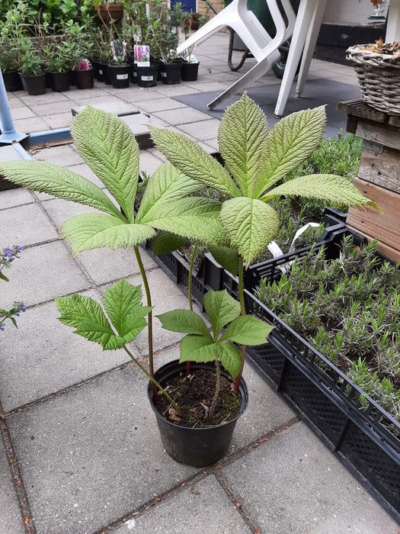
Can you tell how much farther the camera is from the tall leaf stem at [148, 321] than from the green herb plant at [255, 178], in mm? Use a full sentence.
The tall leaf stem at [148, 321] is farther from the camera than the green herb plant at [255, 178] by 145 millimetres.
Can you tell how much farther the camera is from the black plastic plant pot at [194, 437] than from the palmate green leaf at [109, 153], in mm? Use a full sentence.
The black plastic plant pot at [194, 437] is farther from the camera than the palmate green leaf at [109, 153] by 217 millimetres.
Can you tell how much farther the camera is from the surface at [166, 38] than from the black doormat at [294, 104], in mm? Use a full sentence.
The surface at [166, 38] is farther from the camera than the black doormat at [294, 104] by 474 millimetres.
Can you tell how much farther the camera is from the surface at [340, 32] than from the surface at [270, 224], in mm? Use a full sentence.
The surface at [340, 32] is farther from the camera than the surface at [270, 224] by 3622 millimetres.
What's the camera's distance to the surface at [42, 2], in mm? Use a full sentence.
The surface at [42, 2] appears at a camera distance of 3409 millimetres.
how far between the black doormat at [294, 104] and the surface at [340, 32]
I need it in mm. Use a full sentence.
Measured point to point, the black doormat at [294, 104] and the surface at [340, 32] are 1725 millimetres apart.
